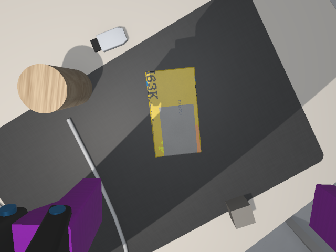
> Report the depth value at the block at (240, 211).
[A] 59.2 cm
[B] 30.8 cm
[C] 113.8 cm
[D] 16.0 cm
[B] 30.8 cm
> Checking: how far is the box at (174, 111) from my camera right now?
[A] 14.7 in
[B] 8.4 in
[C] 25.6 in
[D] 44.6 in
[B] 8.4 in
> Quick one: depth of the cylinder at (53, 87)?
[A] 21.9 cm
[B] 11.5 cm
[A] 21.9 cm
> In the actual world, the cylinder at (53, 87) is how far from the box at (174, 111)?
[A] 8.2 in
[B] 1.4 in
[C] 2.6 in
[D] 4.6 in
[D] 4.6 in
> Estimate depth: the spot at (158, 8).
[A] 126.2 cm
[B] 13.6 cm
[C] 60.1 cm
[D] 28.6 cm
[D] 28.6 cm
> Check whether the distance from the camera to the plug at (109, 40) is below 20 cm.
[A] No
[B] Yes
[A] No
